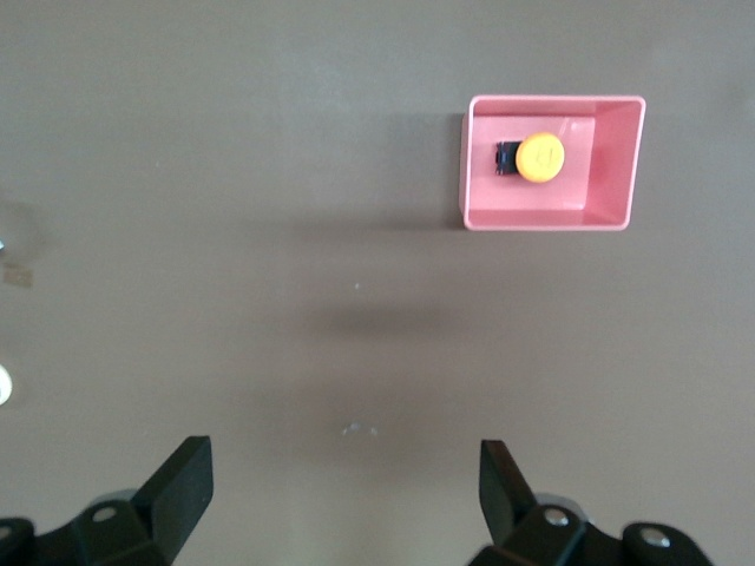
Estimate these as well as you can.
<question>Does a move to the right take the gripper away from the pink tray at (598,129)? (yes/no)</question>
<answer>No.</answer>
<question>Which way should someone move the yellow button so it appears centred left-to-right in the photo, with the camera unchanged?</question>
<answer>Left.</answer>
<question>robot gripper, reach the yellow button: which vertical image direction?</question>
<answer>Up.</answer>
